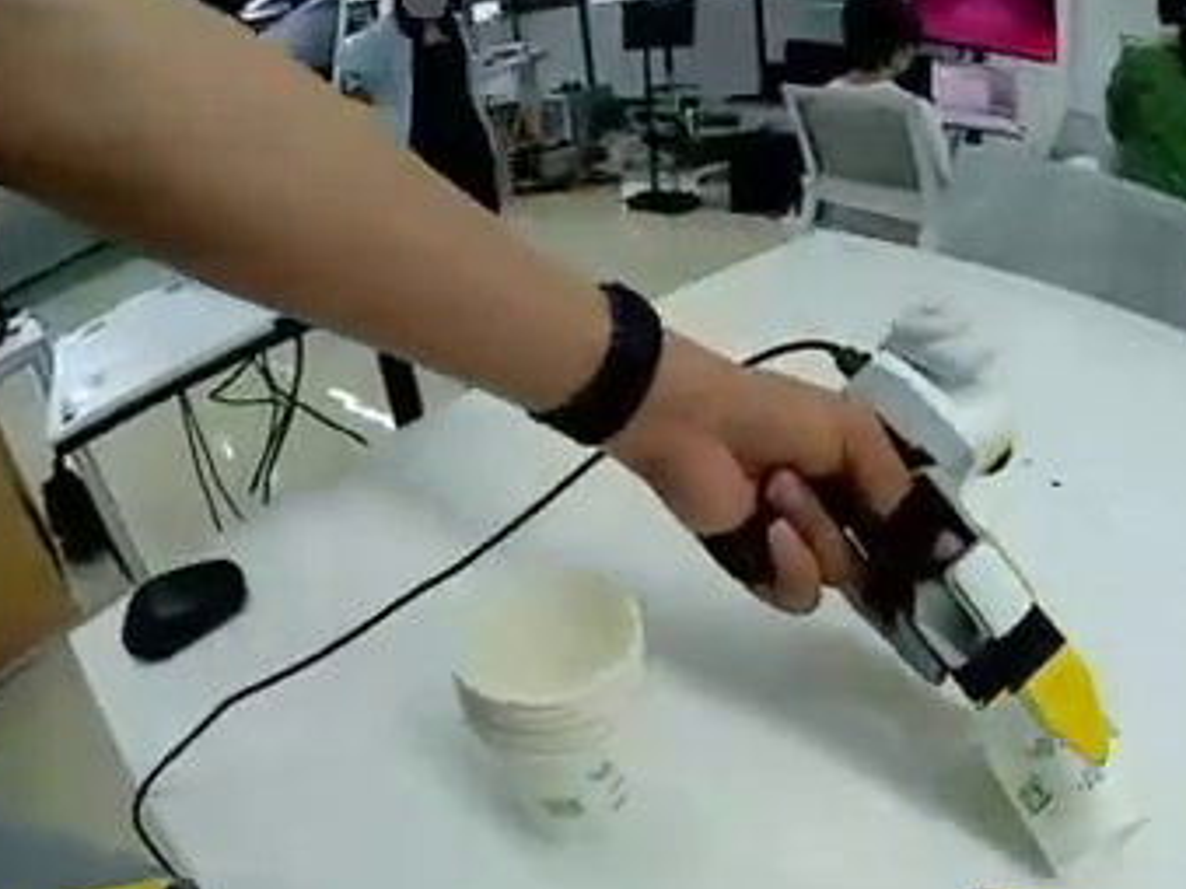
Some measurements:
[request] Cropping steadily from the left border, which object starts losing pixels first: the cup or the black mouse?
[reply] the black mouse
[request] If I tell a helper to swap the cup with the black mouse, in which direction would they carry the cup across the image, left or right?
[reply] left
